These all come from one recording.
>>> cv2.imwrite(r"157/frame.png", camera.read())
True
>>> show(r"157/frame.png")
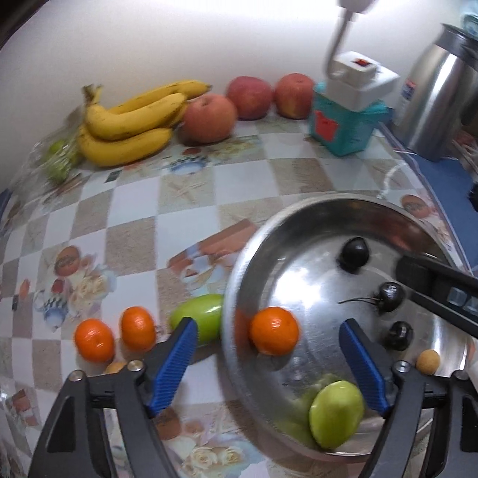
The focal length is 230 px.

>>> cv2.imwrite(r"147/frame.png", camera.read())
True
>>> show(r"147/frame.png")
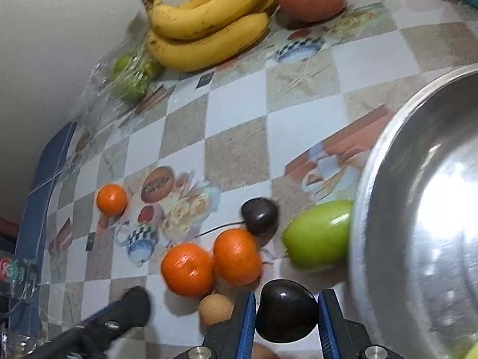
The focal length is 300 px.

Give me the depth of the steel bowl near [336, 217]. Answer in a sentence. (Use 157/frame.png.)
It's 8.1 inches away.

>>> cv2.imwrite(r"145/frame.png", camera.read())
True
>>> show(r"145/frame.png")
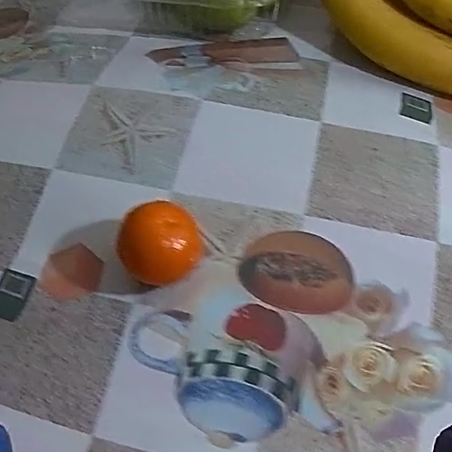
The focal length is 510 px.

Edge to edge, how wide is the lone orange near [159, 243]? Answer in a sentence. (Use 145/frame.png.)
It measures about 1.4 inches.

